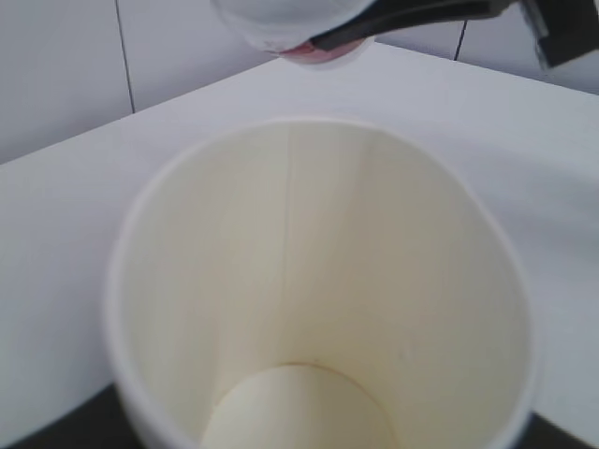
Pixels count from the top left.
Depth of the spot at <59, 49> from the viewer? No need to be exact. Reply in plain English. The camera depth at the spot at <59, 49> is 36 cm.
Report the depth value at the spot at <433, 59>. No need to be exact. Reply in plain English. The distance between the camera and the spot at <433, 59> comes out to 65 cm.
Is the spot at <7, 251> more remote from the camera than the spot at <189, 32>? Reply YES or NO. NO
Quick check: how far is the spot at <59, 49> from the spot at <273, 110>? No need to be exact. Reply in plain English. The 3D distance between the spot at <59, 49> and the spot at <273, 110> comes to 19 cm.
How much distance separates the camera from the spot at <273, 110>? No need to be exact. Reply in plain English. The range from the camera to the spot at <273, 110> is 46 cm.
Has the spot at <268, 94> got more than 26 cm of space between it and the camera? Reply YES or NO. YES
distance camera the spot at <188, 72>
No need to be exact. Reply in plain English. The distance between the camera and the spot at <188, 72> comes out to 48 cm.
